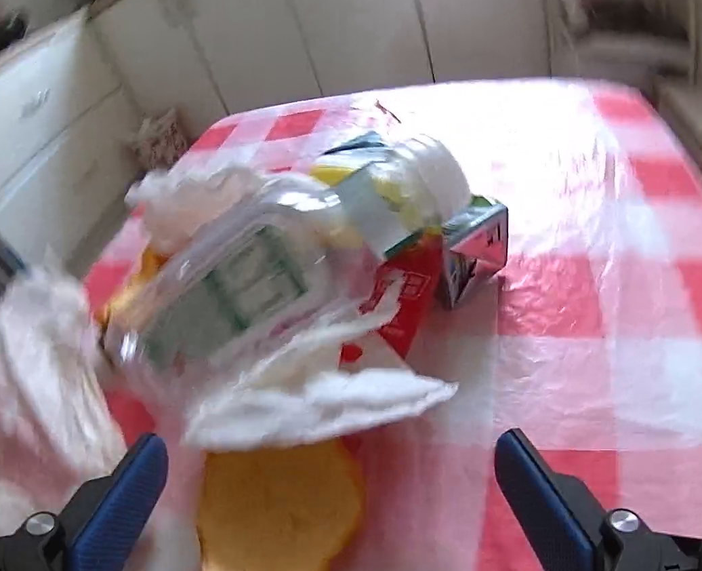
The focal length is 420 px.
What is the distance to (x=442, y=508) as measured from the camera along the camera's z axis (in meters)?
0.139

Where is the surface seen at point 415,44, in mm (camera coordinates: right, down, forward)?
(198, -729, 1101)

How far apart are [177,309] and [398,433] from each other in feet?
0.341

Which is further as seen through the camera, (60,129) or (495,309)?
(60,129)

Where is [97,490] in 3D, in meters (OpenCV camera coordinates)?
(-0.057, 0.045, 0.073)

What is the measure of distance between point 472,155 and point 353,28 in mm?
1064

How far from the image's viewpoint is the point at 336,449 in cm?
14.5

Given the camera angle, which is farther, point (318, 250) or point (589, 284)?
point (589, 284)

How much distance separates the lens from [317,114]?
1.362 ft

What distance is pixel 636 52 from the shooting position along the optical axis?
0.723 metres

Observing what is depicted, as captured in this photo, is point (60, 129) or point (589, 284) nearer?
point (589, 284)

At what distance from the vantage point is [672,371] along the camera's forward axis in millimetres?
147

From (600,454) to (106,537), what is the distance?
6.60 inches

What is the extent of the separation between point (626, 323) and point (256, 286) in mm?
172

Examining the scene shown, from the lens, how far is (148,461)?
92 mm

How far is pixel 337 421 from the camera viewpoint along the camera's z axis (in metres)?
0.131

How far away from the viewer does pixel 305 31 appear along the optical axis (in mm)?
1135

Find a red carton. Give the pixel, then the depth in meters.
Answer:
(466,255), 0.192 meters
